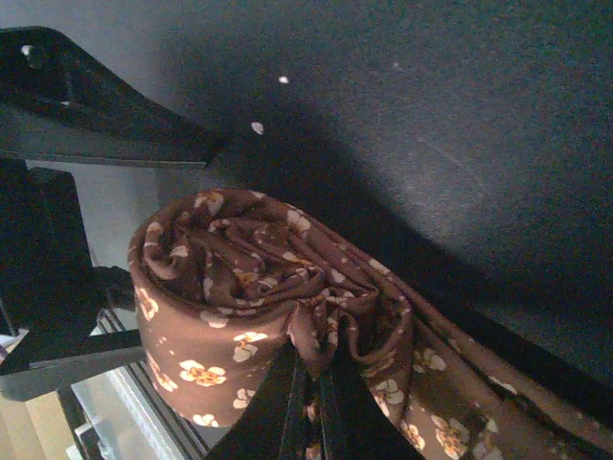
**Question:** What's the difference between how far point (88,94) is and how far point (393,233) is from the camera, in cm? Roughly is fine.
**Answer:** 3

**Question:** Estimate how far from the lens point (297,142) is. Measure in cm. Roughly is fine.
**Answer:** 10

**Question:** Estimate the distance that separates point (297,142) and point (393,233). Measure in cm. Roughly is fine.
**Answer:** 3

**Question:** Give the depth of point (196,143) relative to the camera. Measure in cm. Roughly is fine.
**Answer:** 11

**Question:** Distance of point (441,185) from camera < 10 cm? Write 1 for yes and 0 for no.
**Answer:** 1

